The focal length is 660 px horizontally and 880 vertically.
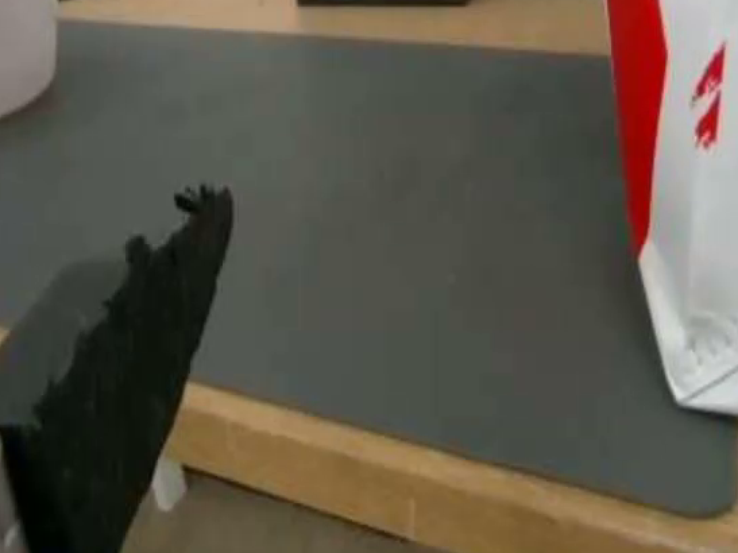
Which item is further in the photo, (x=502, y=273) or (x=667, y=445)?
(x=502, y=273)

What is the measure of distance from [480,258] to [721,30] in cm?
16.7

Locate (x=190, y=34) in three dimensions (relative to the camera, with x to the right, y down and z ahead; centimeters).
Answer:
(-18.3, -18.9, 70.5)

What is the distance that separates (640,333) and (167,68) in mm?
487

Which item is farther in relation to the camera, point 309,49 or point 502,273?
point 309,49

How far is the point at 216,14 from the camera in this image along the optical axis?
2.583ft

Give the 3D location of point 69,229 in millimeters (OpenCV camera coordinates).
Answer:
(-171, -21, 408)

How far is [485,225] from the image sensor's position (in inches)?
14.25

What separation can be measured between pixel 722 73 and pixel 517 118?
0.926 feet

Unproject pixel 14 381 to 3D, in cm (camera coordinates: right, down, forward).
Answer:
(-4.1, 0.9, 8.4)

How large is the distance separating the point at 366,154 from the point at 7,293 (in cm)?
20.9

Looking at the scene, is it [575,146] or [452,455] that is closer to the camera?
[452,455]

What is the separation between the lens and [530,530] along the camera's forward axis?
0.235 meters

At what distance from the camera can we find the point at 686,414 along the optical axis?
24.3cm

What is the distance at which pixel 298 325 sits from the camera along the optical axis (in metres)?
0.313

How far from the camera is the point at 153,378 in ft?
0.338

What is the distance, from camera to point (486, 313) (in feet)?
0.996

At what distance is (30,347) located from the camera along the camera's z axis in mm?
88

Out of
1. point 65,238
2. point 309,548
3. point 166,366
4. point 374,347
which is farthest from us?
point 309,548

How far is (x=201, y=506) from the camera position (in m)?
1.390

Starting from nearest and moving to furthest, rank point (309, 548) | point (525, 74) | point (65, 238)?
point (65, 238), point (525, 74), point (309, 548)

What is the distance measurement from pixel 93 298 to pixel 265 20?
69.2 cm

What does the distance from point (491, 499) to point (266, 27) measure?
22.12 inches
